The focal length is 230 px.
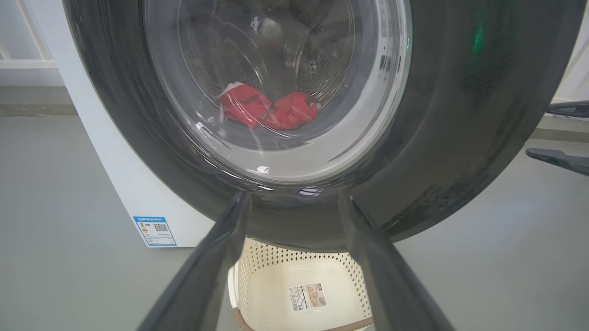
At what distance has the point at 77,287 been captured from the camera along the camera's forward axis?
1.601 ft

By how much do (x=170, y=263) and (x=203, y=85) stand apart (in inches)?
17.17

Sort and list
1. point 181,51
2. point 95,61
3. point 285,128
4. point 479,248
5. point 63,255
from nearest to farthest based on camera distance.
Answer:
point 95,61 < point 181,51 < point 285,128 < point 63,255 < point 479,248

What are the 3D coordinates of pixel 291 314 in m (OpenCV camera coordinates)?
(-0.009, 0.293, 0.487)

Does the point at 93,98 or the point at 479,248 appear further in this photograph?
the point at 479,248

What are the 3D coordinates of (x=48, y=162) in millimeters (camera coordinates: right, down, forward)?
(-946, -65, 818)

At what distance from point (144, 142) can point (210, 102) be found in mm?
132

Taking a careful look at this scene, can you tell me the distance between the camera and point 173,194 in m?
0.455

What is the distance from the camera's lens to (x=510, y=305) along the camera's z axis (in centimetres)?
53.9

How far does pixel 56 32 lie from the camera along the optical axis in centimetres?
27.3

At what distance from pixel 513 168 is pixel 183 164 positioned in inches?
56.35

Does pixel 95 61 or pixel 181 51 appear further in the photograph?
pixel 181 51

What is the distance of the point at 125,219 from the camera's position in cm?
64.3

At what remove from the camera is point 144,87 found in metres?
0.309

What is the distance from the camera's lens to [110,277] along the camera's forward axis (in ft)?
1.687

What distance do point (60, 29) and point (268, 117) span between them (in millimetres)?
313

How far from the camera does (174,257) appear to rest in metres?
0.569

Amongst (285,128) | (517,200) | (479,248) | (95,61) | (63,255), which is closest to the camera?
(95,61)

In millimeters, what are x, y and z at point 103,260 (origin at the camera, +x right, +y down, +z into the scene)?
(-477, 203, 544)

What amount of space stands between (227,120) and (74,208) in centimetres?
62.7

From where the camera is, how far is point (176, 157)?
0.360 m

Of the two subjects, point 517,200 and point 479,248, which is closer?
point 479,248

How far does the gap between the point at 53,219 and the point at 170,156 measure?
0.587 m
